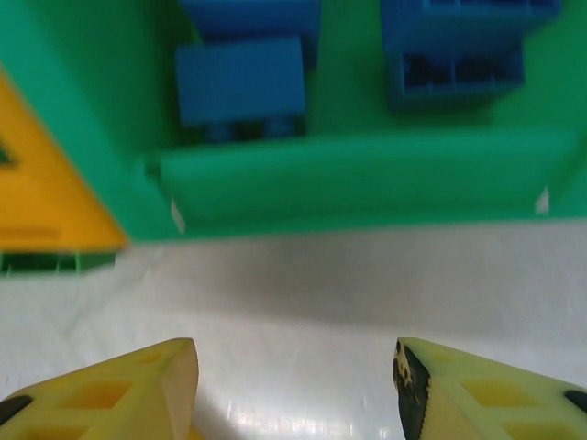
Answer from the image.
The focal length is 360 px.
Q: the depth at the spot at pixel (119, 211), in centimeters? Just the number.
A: 8.5
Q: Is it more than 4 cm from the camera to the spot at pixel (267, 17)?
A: yes
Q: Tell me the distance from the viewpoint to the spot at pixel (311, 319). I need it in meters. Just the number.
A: 0.125
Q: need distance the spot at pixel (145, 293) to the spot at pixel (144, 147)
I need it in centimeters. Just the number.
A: 6.9
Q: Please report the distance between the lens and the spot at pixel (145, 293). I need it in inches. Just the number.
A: 5.1
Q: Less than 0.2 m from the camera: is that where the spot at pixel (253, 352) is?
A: yes
